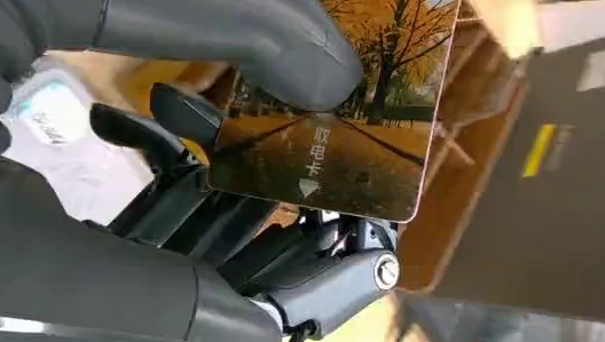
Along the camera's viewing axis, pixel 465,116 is 0.346 metres out.
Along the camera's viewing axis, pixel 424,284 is 0.289 metres out.
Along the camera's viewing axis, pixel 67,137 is 0.266 metres out.
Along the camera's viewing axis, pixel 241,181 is 0.129 metres out.
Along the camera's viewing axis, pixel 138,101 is 0.284 metres out.
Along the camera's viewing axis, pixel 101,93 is 0.277 metres out.
